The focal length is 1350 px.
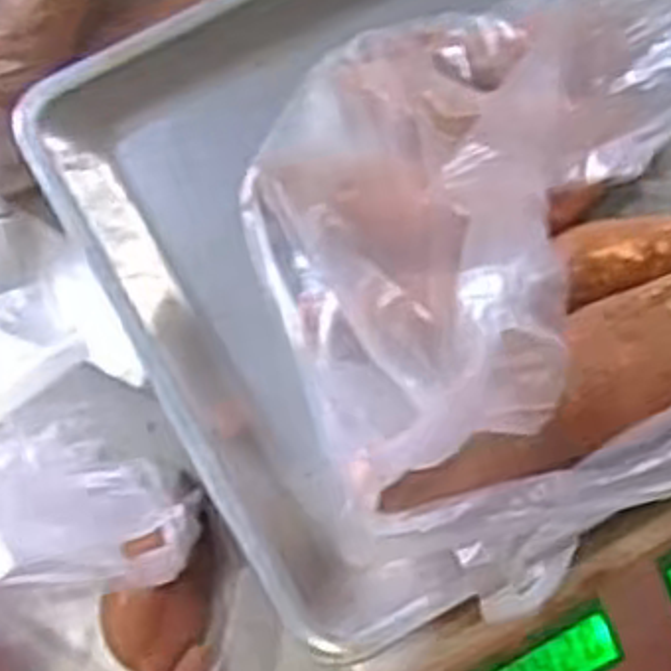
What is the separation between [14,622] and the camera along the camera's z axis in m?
0.535

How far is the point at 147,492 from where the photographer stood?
497 mm

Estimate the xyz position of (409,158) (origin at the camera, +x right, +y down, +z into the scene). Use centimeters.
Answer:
(2.4, -5.7, 44.1)

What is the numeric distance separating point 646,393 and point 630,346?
17 millimetres

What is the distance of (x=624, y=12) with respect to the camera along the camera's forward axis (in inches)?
17.15

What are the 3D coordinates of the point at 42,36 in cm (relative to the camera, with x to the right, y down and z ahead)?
(-11.5, -11.7, 54.8)

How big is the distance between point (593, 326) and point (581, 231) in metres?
0.047

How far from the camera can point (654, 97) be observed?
1.345ft

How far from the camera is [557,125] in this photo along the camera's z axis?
425 mm

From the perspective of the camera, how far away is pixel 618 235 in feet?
1.503

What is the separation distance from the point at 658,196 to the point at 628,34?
0.262ft

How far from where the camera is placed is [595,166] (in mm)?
399

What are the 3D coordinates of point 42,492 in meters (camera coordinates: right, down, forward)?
(-0.105, 0.057, 0.490)

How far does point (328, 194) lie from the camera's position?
17.36 inches

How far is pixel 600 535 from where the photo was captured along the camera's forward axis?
456mm

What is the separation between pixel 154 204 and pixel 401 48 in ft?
0.352
